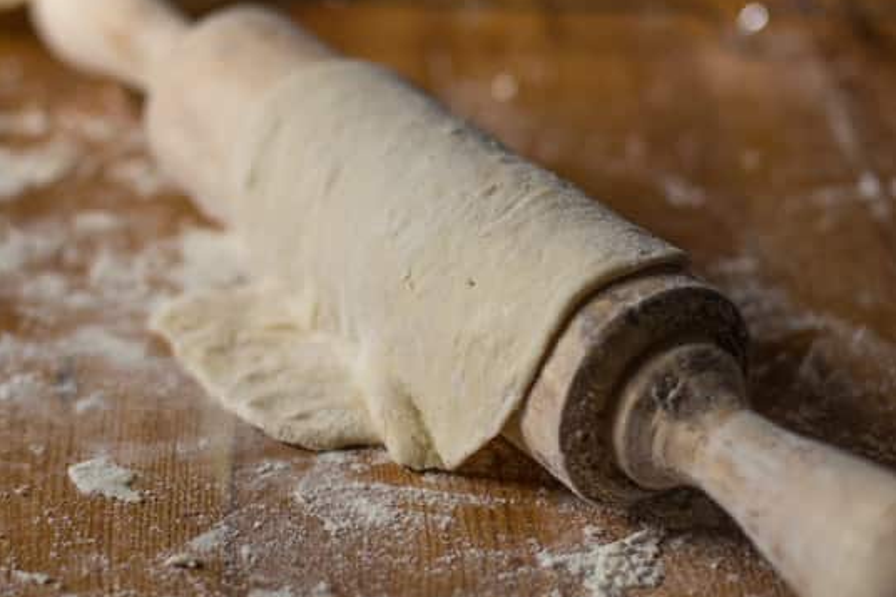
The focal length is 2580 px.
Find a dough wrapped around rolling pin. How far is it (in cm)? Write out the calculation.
Location: (393, 270)
Endpoints: (157, 315), (674, 250)
Apparent size = sqrt((674 - 157)**2 + (315 - 250)**2) = 521 px
Real size ~ 15.7 cm
Distance from the camera = focal length * real size / apparent size = 2580 * 15.7 / 521 = 77.7 cm
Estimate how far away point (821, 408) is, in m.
0.79
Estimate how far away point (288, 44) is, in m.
0.87
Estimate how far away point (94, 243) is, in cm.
88.5
